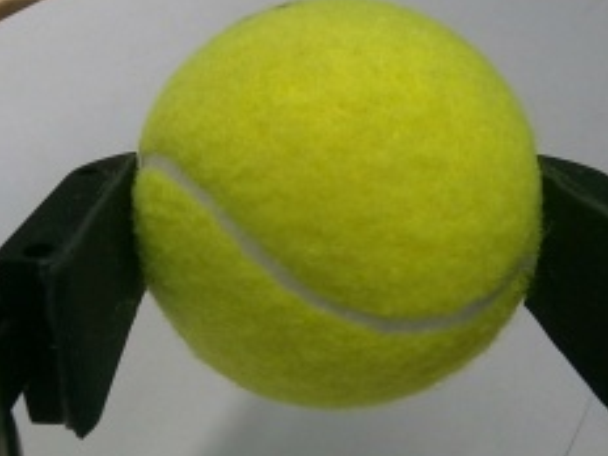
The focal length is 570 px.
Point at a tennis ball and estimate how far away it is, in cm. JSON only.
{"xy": [336, 190], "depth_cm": 7.9}
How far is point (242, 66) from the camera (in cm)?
8.5
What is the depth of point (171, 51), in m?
0.273
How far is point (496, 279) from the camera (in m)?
0.087
